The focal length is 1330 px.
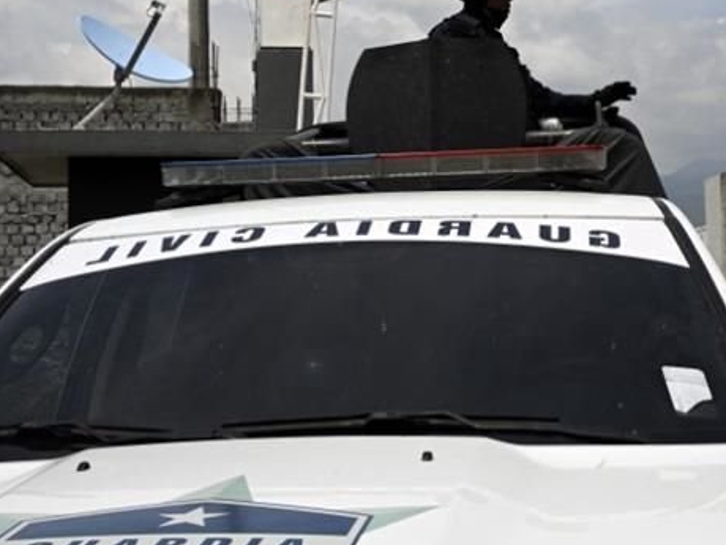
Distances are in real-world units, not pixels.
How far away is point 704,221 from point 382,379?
40598mm

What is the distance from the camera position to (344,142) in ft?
15.4

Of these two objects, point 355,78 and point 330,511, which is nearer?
point 330,511

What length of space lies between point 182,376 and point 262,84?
7371 mm

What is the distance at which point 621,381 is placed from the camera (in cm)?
253

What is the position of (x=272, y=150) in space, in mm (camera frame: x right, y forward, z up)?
(-304, 4549, 411)

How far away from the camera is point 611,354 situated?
2587 millimetres

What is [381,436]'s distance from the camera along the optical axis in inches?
91.3

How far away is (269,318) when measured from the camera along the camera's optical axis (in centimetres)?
276

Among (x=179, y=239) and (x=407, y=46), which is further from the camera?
(x=407, y=46)

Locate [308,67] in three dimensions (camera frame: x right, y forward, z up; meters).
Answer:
(-0.28, 6.99, 1.07)

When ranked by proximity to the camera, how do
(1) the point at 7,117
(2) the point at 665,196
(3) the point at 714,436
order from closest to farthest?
(3) the point at 714,436 < (2) the point at 665,196 < (1) the point at 7,117

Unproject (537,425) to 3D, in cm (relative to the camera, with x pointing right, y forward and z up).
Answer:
(31, 240, -28)

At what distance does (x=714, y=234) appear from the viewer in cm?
3704

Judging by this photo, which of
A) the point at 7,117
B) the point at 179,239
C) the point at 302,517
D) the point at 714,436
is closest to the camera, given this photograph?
the point at 302,517

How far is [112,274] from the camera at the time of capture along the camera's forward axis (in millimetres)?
3035

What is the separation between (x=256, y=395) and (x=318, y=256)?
1.32 feet

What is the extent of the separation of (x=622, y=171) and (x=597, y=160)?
750 mm

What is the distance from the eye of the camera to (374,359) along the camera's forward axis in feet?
8.55

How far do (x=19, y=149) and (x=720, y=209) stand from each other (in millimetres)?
32219

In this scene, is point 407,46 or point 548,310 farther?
point 407,46

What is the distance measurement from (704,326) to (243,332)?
0.93 m

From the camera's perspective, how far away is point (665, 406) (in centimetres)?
247
